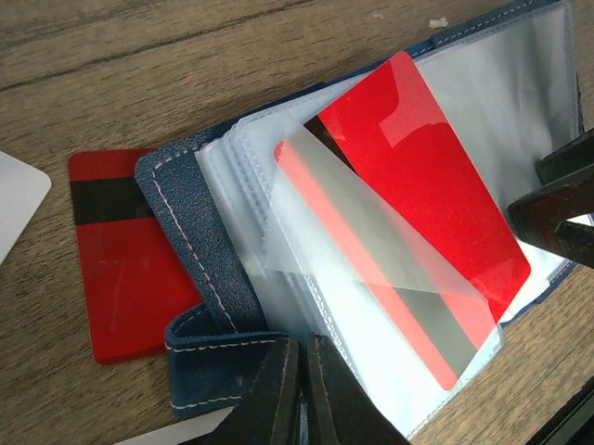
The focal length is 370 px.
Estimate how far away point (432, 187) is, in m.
0.105
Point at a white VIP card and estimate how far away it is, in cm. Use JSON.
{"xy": [25, 185], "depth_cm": 8.5}
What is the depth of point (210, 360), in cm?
9.0
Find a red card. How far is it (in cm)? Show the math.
Location: (136, 283)
Edges: (122, 150), (150, 354)
Size in the image = √((150 - 122)² + (354 - 150)²) = 206 px
Actual size ≈ 5.3 cm
Distance from the camera = focal length · actual size / size in the image = 370 · 5.3 / 206 = 9.5 cm
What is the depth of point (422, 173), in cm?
10.3
